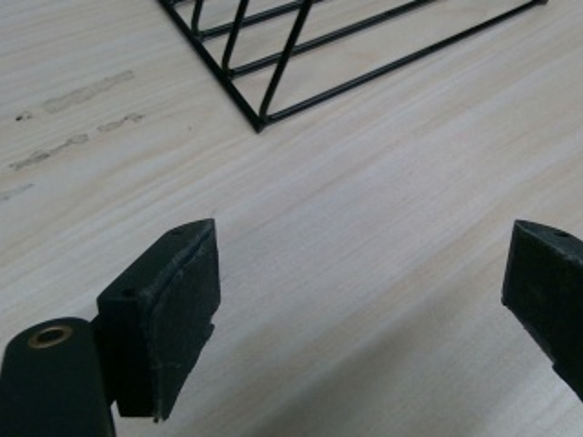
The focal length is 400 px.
What's the distance to point (230,203) from the camera position in centimeters?
=> 15.7
What's the distance to point (365,188) from the camera position in centimeters?
=> 15.9
What's the distance to point (144,348) from the camera position in centimeters?
=> 6.9
What's the distance to point (483,330) from the camera position in centimeters?
=> 13.2
What's the distance to point (192,219) from the camera position in centimeters?
=> 15.4
